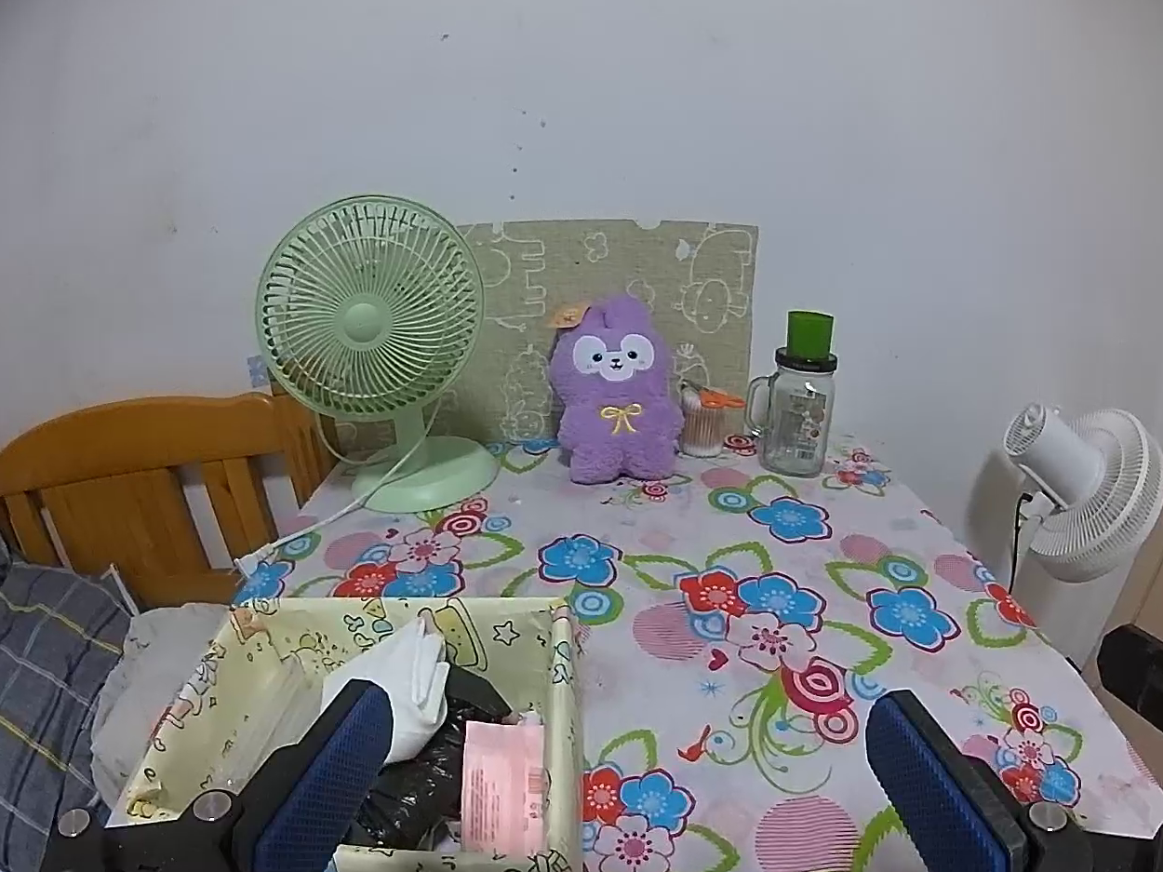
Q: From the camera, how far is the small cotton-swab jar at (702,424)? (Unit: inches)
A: Approx. 26.6in
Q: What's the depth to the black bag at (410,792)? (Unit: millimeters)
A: Approx. 225mm
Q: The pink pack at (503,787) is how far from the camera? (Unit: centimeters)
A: Approx. 23.5cm
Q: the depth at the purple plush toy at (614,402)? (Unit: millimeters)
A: Approx. 609mm
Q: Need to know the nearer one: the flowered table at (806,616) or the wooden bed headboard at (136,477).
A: The flowered table
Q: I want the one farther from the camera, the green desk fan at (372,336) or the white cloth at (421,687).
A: The green desk fan
